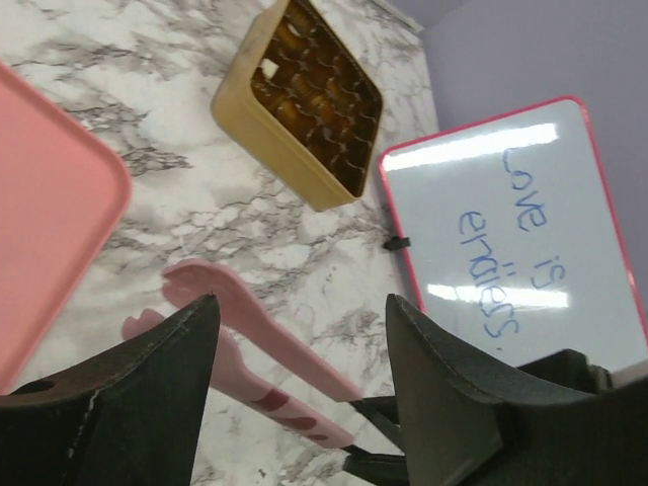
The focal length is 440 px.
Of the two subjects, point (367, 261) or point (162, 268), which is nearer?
point (162, 268)

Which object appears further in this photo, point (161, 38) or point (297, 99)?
point (297, 99)

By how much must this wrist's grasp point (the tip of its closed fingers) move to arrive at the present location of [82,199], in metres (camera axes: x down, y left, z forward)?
(-0.052, 0.169, 0.170)

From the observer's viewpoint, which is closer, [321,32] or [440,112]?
[321,32]

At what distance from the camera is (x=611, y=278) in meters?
0.610

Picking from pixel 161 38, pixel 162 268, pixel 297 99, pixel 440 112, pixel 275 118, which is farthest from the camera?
pixel 440 112

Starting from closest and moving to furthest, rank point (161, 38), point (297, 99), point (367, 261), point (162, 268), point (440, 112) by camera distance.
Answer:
1. point (162, 268)
2. point (161, 38)
3. point (297, 99)
4. point (367, 261)
5. point (440, 112)

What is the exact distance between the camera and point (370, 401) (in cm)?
25.0

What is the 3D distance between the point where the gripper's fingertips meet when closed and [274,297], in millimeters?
301

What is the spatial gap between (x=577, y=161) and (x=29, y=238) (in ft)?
2.117

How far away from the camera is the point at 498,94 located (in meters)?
0.806

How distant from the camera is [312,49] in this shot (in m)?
0.489

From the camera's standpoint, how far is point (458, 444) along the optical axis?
0.072 metres

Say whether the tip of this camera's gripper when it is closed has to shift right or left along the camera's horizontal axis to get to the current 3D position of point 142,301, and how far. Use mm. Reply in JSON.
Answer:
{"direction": "left", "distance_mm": 134}

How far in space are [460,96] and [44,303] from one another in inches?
31.15

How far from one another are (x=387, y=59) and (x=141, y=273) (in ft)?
1.865

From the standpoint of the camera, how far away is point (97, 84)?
13.64 inches

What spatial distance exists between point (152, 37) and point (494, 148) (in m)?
0.450

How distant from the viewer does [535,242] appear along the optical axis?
612 mm

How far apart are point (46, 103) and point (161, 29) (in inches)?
5.79

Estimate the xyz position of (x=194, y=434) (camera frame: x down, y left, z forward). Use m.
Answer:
(0.052, 0.035, 0.118)

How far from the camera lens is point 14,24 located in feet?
1.013

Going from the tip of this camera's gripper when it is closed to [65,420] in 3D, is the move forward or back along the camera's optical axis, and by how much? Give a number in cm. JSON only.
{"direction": "back", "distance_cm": 9.1}

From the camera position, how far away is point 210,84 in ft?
1.425

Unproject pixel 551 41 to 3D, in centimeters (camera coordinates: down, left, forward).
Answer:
(-34.5, -38.8, 74.8)

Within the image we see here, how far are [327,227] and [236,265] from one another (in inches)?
5.87

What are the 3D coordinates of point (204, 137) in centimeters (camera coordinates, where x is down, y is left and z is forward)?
(-10.0, 11.4, 41.6)
